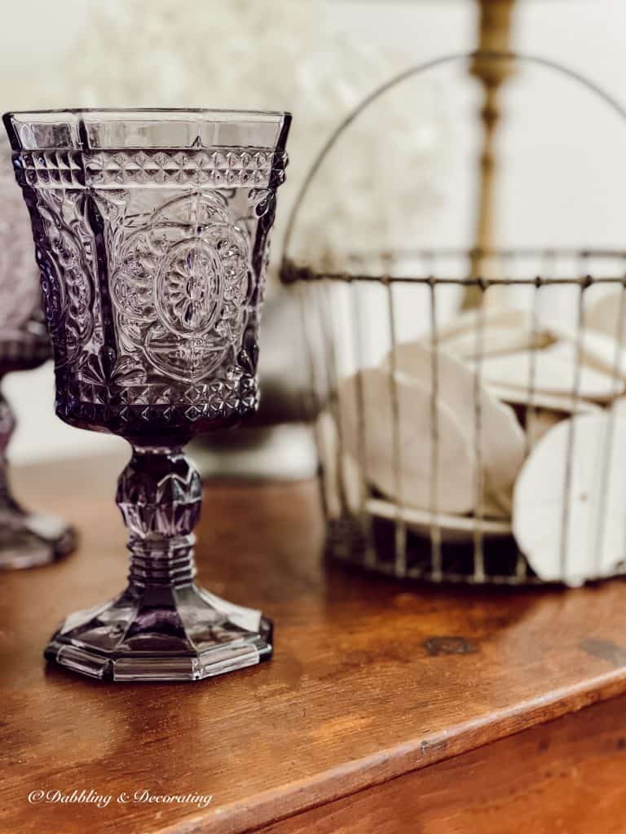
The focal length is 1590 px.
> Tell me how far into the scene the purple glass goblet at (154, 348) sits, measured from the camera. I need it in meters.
About 0.468 m
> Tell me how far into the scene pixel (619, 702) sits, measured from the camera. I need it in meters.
About 0.509 m
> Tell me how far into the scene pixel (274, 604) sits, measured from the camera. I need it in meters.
About 0.550 m
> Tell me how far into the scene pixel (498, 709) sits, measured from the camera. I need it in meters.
About 0.468 m
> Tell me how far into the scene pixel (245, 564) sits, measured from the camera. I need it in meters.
About 0.597 m
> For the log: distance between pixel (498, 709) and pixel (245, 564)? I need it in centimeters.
About 15.5 cm
